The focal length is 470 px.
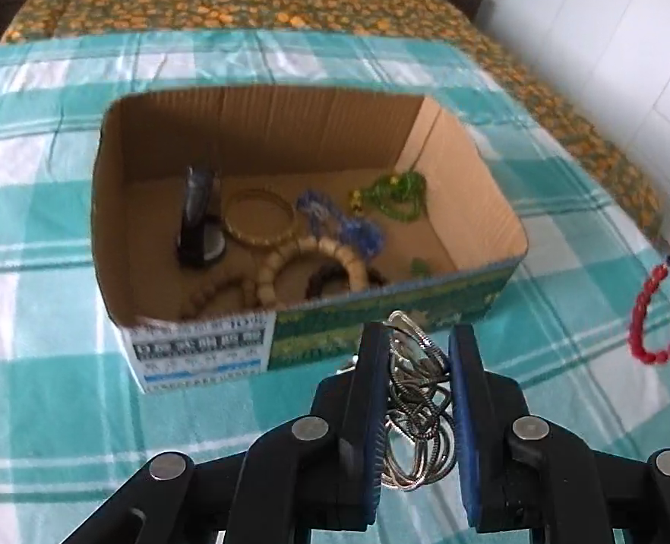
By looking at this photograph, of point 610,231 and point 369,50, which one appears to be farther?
point 369,50

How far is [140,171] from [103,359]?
17.1 cm

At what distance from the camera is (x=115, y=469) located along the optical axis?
246 mm

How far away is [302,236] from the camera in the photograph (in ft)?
1.29

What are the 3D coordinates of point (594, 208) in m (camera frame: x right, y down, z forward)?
(0.322, -0.075, 0.518)

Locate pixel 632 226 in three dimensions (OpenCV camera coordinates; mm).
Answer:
(373, -50, 506)

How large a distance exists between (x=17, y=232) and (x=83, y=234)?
6.3 cm

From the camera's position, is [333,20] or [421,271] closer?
[421,271]

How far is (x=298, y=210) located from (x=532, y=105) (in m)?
1.19

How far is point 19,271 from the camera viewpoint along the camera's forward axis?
1.012ft

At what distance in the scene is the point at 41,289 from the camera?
30.6 cm

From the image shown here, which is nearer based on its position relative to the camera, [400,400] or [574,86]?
[400,400]

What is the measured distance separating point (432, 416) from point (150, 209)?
0.33 m

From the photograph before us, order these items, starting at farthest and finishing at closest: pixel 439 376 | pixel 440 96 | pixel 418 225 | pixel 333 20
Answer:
pixel 333 20, pixel 440 96, pixel 418 225, pixel 439 376

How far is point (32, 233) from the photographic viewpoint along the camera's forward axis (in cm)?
33.2

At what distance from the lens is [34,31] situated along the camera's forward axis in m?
1.02

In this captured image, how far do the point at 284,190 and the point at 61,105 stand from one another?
0.929ft

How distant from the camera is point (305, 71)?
579mm

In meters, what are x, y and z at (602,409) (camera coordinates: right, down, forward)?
(0.217, 0.122, 0.336)

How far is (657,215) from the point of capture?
1.14 meters

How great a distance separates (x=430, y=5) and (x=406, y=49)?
131.4 centimetres

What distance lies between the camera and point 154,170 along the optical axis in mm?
385

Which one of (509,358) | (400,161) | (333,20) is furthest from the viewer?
(333,20)
